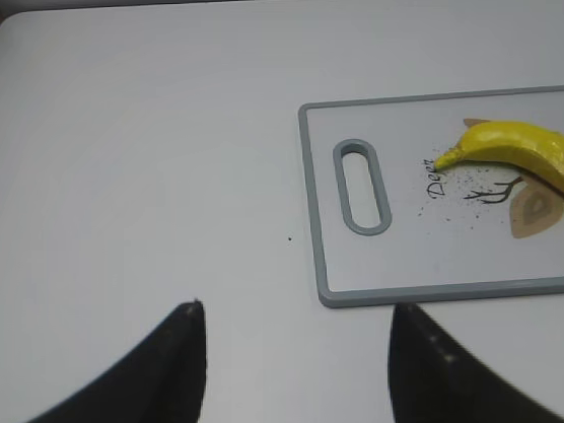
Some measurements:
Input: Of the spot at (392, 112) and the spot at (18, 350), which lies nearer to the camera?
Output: The spot at (18, 350)
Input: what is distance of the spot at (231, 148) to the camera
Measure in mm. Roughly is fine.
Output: 474 millimetres
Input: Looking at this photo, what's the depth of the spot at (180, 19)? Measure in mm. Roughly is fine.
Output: 615 millimetres
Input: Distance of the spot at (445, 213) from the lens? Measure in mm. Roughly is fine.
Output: 409 millimetres
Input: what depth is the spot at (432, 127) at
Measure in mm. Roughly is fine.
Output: 471 millimetres
